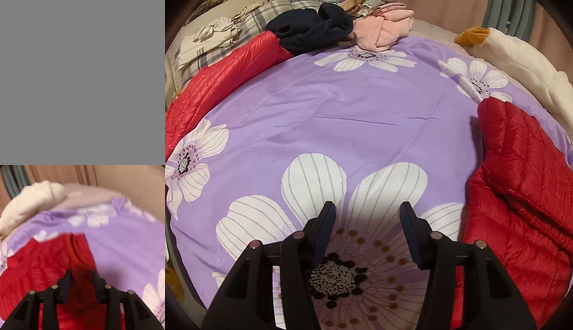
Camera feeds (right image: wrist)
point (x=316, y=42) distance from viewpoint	29.6cm
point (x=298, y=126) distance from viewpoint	17.5cm
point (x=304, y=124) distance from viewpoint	17.7cm
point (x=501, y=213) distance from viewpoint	10.4cm
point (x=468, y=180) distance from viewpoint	14.9cm
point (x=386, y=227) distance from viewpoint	12.0cm
